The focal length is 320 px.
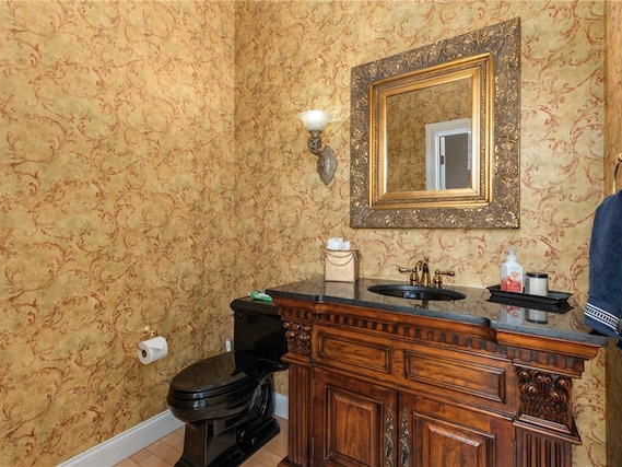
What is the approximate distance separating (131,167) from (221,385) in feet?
4.28

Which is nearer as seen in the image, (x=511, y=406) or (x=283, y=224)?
(x=511, y=406)

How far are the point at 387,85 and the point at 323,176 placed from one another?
0.63 meters

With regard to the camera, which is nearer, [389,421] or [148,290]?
[389,421]

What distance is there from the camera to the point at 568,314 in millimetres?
1062

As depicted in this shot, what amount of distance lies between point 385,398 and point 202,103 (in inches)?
84.1

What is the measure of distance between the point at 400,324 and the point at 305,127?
4.49ft

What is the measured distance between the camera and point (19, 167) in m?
1.45

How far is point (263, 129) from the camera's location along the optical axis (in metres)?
2.31

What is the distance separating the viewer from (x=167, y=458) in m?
1.82

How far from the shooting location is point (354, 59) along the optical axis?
189cm

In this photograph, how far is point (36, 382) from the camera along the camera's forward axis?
1.51 metres

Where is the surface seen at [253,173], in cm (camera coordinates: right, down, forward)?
(-43, -44, 236)

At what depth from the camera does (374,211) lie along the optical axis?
5.92ft

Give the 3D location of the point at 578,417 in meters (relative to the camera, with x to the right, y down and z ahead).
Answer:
(1.12, 0.77, 1.33)

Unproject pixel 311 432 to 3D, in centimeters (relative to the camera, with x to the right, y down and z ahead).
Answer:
(0, 92, 148)

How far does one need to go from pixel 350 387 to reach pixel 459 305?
0.58m

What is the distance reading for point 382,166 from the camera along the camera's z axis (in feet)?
5.86

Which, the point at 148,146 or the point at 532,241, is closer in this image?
the point at 532,241

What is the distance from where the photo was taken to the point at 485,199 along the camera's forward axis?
4.90 feet

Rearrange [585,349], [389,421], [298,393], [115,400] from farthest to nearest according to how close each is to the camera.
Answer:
1. [115,400]
2. [298,393]
3. [389,421]
4. [585,349]

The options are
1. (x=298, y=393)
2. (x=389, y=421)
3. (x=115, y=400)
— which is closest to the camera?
(x=389, y=421)

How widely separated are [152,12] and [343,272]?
1.95m
